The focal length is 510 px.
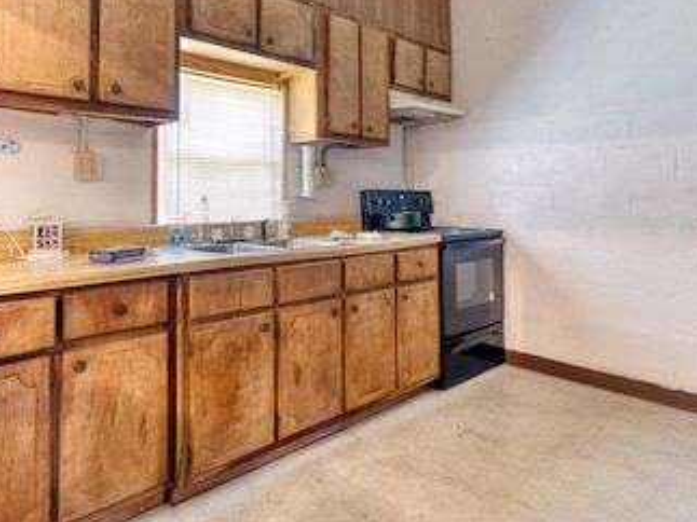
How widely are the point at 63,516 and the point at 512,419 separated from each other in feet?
7.08

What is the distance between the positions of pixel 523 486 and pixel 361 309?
38.9 inches

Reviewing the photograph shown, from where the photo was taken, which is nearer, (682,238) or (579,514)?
(579,514)

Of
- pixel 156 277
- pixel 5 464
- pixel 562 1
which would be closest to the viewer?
pixel 5 464

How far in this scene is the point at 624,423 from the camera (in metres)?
2.93

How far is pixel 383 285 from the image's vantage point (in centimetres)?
278

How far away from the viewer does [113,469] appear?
5.79ft

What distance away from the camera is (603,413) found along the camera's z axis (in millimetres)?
3061

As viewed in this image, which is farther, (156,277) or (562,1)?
(562,1)

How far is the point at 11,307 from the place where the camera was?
4.75 ft

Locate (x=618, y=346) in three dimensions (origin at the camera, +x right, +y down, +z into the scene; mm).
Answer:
(1573, 467, 3335)

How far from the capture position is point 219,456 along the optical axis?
2085 mm

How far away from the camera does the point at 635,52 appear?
306 cm

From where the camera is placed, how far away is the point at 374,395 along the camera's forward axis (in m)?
2.78

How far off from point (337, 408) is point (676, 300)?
201 cm

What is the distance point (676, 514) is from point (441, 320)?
136 cm

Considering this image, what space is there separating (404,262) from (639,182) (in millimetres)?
1482

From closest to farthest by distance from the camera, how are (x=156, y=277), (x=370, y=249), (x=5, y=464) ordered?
(x=5, y=464)
(x=156, y=277)
(x=370, y=249)

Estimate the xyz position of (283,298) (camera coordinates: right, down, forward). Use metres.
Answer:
(-0.31, 0.15, 2.27)

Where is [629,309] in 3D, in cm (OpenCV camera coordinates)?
(162, 25, 327)

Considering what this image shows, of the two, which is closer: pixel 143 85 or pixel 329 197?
pixel 143 85

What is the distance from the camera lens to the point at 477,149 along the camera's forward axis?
3.74 meters

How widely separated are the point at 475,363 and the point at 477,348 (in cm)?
10
